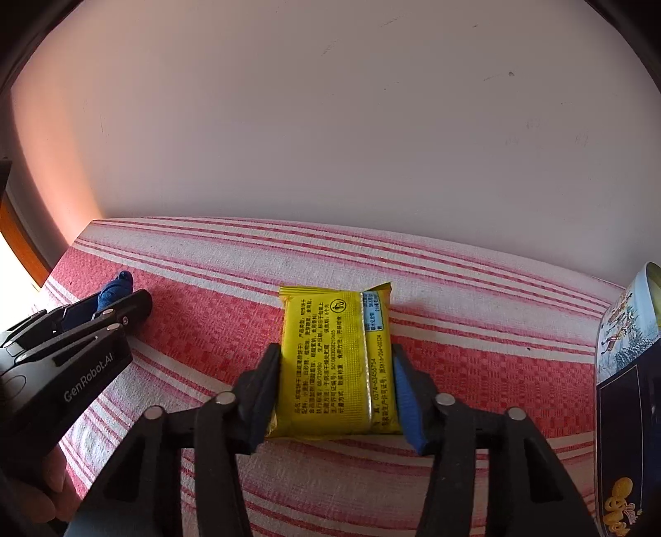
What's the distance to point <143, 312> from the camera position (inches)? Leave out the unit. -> 5.0
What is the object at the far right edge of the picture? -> It's a dark container, like a tin or box, with a wintry picture and some yellowish shapes printed on it.
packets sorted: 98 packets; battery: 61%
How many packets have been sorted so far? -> 98 packets
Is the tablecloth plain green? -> No, it isn't.
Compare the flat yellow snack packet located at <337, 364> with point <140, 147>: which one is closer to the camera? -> flat yellow snack packet located at <337, 364>
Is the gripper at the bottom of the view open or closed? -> It is open, with its two jaws spread apart on either side of the packet.
